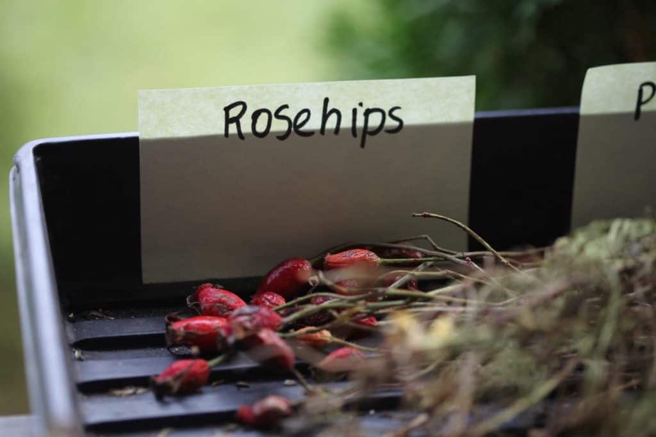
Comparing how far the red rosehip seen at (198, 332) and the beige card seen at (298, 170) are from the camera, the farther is the beige card.
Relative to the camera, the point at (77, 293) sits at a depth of 46 centimeters.
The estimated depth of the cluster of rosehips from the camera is 38 centimeters.
